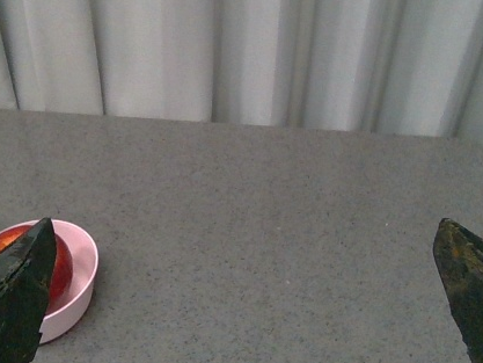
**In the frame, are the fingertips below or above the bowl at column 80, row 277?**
above

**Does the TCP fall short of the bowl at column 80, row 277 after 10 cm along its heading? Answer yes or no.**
yes

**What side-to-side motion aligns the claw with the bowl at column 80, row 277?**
left 11.7 cm

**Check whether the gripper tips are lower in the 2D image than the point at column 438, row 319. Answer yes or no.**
no

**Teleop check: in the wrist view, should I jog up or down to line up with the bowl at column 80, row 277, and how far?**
down 26.2 cm

